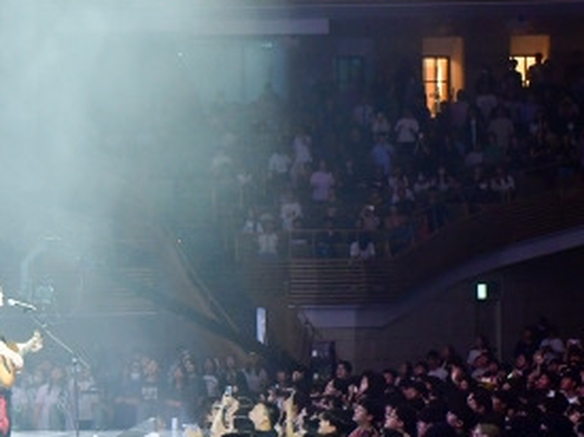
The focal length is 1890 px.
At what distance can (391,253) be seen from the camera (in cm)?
2988

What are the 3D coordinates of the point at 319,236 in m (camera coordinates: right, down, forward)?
(0.43, 0.28, 29.51)

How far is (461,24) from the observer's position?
37.4 meters

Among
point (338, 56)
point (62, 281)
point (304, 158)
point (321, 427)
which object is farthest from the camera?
point (338, 56)

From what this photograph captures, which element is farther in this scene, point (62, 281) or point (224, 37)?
point (224, 37)

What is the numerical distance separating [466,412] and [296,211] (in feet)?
55.8

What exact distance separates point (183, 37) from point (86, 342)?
9270mm

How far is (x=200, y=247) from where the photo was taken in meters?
28.5

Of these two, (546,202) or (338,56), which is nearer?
(546,202)

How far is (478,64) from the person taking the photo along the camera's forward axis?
125 ft

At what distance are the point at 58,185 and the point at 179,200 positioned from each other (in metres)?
2.28

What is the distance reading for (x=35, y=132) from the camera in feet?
104

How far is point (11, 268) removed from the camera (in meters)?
27.7

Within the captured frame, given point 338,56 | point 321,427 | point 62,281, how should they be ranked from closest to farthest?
point 321,427 < point 62,281 < point 338,56

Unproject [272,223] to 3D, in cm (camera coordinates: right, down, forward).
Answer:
(-30, 8, 2970)

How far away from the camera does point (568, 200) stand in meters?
31.6

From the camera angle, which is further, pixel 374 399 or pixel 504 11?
pixel 504 11

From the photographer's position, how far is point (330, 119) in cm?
3361

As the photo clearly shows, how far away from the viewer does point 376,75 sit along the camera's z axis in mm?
35793

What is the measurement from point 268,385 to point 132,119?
10.9m

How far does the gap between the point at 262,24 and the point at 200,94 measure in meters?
2.48

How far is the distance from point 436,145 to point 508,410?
18.1 metres

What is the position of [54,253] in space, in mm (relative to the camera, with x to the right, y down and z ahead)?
(-3521, 517, 27856)
